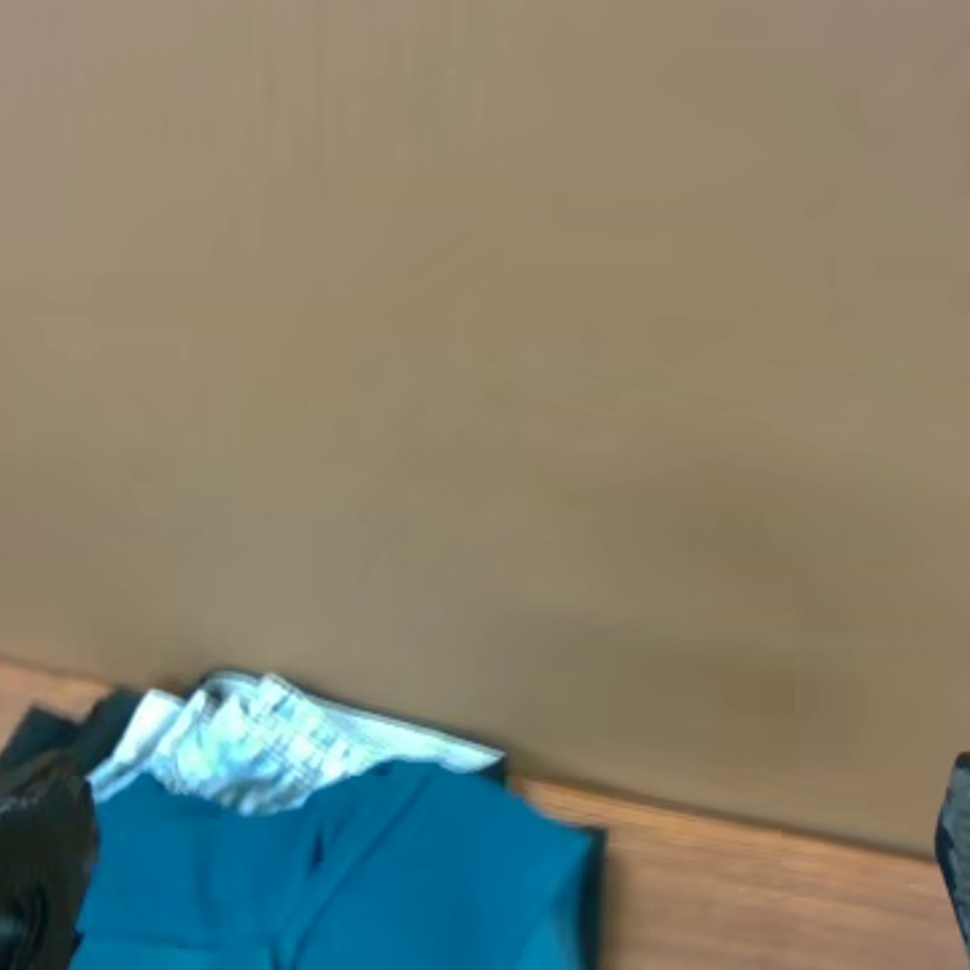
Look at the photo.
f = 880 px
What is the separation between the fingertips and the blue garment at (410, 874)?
Approx. 27.3 centimeters

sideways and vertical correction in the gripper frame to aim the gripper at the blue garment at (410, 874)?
4.3 centimeters to the left, then 21.2 centimeters down

